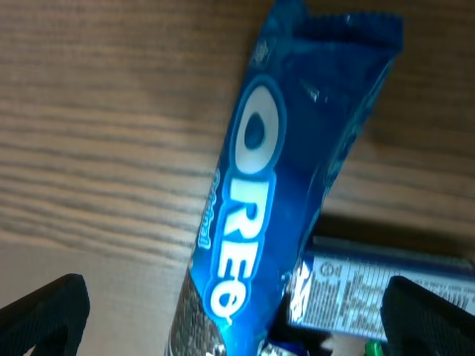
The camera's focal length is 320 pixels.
**How far is the blue packet at (323,57) from the end of the gripper fingers? Round it. Say it as you would aloud.**
three inches

